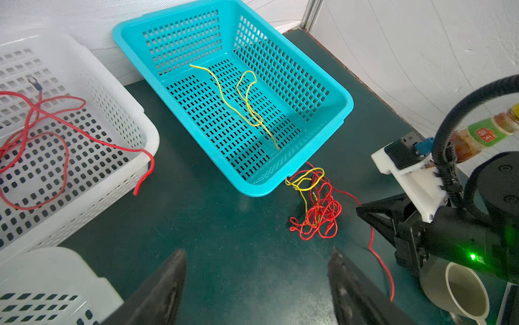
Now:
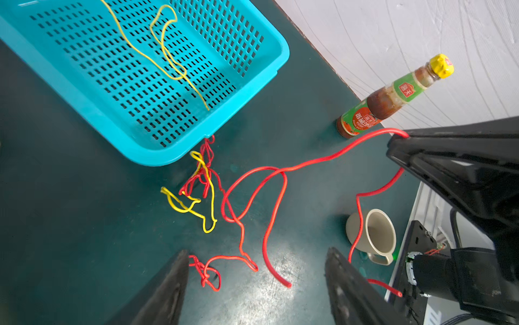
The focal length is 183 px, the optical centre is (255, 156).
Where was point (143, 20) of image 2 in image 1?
[231, 82]
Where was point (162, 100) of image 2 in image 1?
[243, 142]
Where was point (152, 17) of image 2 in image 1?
[237, 79]
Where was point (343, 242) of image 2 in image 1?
[420, 298]
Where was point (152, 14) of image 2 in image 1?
[237, 77]
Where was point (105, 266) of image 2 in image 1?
[202, 272]
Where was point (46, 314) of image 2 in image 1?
hidden
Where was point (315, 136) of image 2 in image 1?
[377, 175]
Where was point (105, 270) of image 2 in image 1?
[202, 275]
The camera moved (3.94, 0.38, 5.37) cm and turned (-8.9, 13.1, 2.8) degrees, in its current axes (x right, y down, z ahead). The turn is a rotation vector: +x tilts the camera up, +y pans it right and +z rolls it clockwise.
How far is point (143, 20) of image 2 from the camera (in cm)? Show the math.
In image 1: (231, 82)
Lens distortion: small, but non-square pixels can throw off triangulation
Depth by eye ≈ 32.0 cm
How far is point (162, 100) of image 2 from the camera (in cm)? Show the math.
In image 1: (243, 142)
Lens distortion: small
With the camera's turn undone = (243, 142) rotated by (8.9, -13.1, -2.8) degrees = (197, 113)
Disparity in x = 197 - 162 = 35 px
Pixels from centre = 197 - 255 = -58 px
Depth = (focal length × move right - pixels from centre × move ahead) / disparity = (183 × 3.94 - (-58) × 5.37) / 35 = (721.02 - (-311.46)) / 35 = 1032.48 / 35 = 29.5 cm
